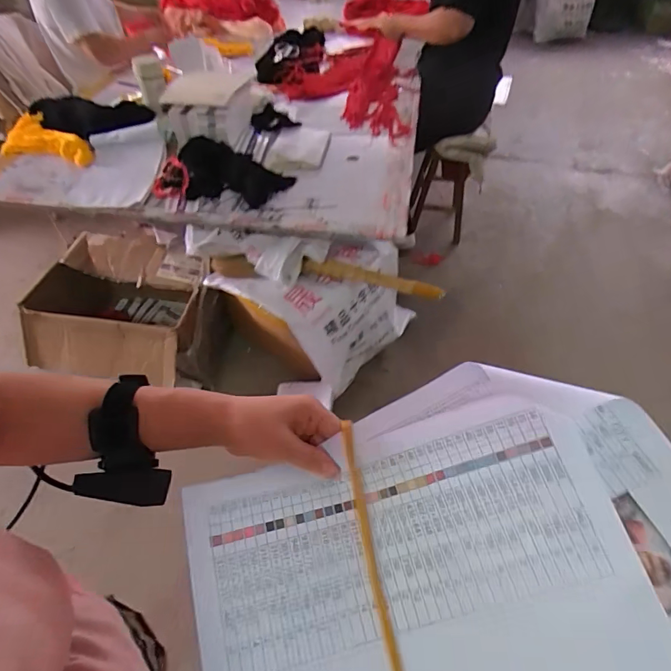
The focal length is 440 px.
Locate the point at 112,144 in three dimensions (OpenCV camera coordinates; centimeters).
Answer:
(-66.1, -56.7, 129.6)

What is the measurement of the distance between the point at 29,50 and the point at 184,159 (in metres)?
1.290

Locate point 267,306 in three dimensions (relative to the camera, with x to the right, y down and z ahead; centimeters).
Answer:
(-18.7, -7.9, 120.2)

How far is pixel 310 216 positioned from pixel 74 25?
52.08 inches

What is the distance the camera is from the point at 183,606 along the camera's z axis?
1.029m

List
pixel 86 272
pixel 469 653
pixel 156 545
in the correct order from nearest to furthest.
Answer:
pixel 469 653, pixel 156 545, pixel 86 272

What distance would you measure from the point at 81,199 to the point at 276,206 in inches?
19.93

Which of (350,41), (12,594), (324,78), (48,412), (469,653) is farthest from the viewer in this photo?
(350,41)

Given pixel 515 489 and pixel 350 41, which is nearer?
pixel 515 489

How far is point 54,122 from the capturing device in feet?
4.433

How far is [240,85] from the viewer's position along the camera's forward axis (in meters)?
1.332

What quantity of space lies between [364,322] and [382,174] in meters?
0.441

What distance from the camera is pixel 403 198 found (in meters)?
1.187

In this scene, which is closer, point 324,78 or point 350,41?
point 324,78

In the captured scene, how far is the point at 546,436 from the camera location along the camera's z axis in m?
0.298

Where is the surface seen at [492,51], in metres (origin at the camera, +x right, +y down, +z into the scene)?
(0.539, -0.972, 1.495)

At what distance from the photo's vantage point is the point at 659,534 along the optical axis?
0.929ft

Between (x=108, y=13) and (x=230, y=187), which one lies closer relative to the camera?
(x=230, y=187)

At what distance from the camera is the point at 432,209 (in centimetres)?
194.3

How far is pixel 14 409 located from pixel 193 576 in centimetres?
18.3

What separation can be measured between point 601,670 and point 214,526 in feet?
0.861

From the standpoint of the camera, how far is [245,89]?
1338 millimetres

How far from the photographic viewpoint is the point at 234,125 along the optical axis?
1299 mm
